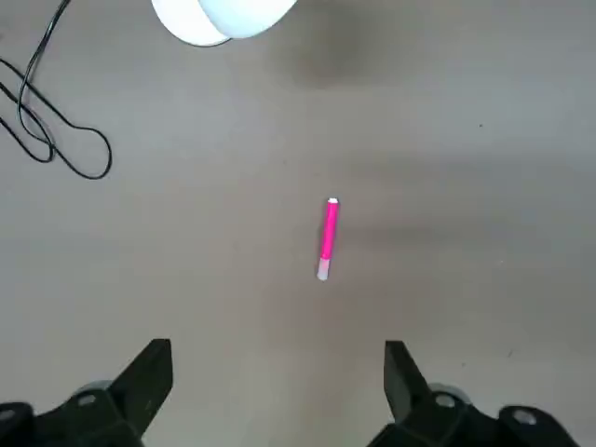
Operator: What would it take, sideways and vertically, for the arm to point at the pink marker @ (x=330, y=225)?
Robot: Correction is 4.9 centimeters right and 0.3 centimeters up.
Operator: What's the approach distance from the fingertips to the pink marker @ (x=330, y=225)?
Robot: 41.7 centimeters.
